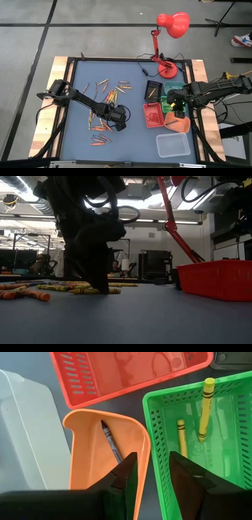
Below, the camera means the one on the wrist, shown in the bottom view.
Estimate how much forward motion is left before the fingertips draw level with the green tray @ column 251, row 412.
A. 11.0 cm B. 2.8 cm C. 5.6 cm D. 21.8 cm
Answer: C
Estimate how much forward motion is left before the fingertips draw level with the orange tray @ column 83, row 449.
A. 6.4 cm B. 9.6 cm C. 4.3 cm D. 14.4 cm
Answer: B
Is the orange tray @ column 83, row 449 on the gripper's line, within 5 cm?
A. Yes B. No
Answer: B
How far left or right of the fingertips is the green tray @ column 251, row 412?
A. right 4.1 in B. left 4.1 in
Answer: A
